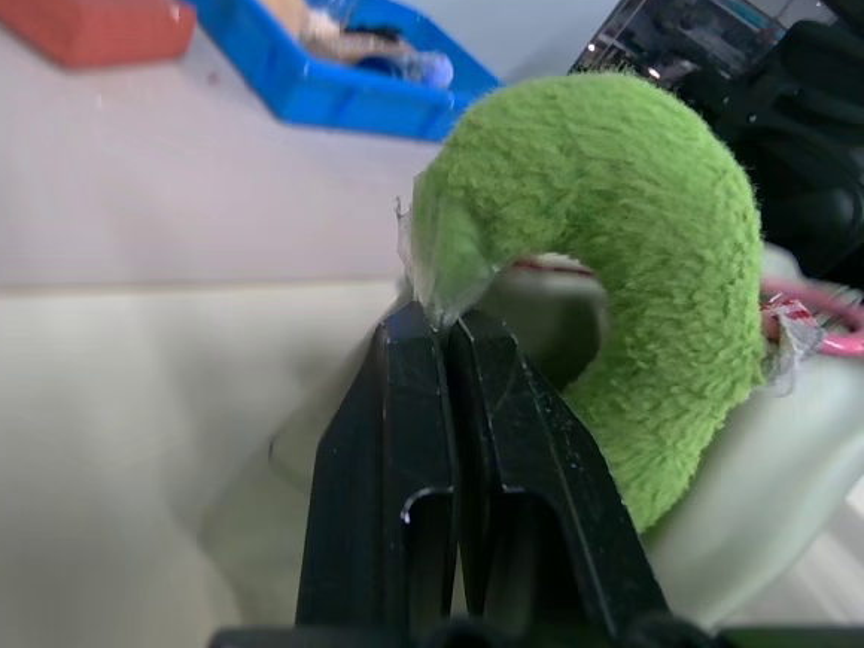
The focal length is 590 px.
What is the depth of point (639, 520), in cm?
8.8
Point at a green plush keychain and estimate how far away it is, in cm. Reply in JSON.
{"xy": [611, 248], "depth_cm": 8.6}
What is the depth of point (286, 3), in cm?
50.0
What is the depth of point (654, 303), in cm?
8.4
